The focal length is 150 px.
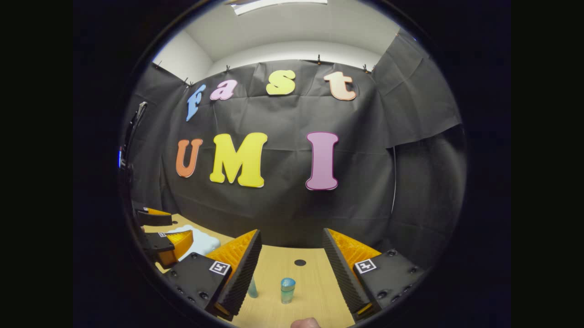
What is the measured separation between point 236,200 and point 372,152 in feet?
2.718

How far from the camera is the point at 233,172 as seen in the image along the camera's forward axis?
31.22 inches

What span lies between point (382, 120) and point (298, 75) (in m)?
0.628

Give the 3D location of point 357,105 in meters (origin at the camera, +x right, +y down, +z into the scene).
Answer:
(0.397, -0.478, 0.713)

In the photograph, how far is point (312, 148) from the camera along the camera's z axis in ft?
2.363

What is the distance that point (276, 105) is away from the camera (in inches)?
30.53

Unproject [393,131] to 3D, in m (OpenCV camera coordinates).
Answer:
(0.657, -0.328, 0.728)

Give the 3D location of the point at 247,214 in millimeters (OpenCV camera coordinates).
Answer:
(-228, 231, 792)

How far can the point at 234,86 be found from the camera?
848 millimetres

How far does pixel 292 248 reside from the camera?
2.511ft

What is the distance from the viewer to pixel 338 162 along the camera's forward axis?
2.366 ft

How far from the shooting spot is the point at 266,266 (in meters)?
0.566

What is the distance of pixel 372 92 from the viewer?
2.415 feet

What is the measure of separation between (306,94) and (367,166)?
1.908 ft

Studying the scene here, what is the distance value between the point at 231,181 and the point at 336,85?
0.916 meters

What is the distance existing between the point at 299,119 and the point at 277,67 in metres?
0.543

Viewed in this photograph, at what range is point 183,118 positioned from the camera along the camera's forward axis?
96.7 centimetres

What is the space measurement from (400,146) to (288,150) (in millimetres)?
688
